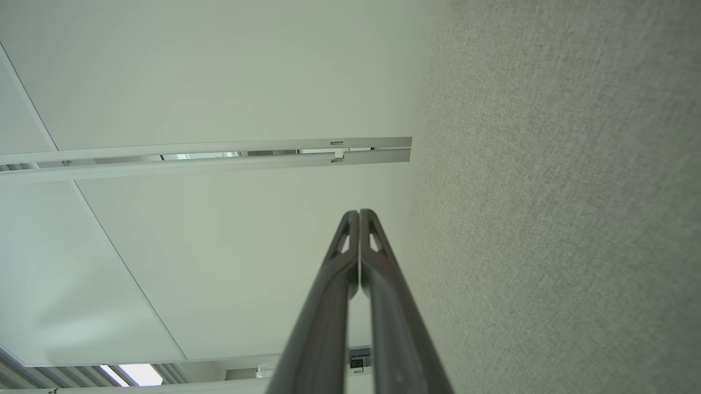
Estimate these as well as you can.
Depth reading at the spot at pixel x=552, y=70? 6.0 inches
The spot at pixel x=567, y=348 vs the spot at pixel x=74, y=227: is the first one nearer the camera? Yes
How far is the spot at pixel x=482, y=56 to the spot at pixel x=570, y=158? 4.7 inches
For the spot at pixel x=275, y=318 and the spot at pixel x=570, y=158, whose distance to the camera is larger? The spot at pixel x=275, y=318
